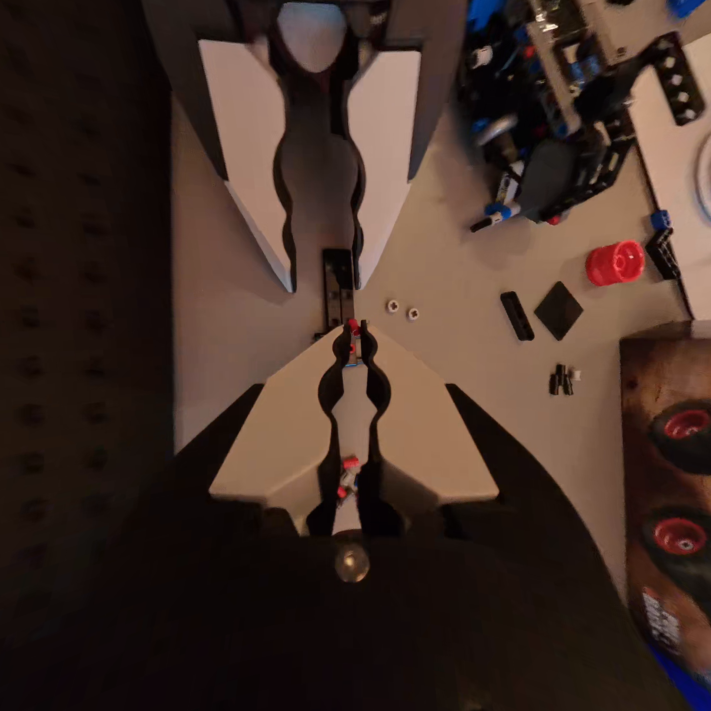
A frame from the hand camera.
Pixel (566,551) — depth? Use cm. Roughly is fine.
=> approximately 5 centimeters
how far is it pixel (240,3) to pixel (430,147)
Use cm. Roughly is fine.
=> approximately 14 centimeters
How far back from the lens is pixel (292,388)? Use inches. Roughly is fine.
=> approximately 4 inches
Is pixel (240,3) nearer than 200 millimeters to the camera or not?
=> yes
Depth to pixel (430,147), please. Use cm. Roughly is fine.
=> approximately 20 centimeters
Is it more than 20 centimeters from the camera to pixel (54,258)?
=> no
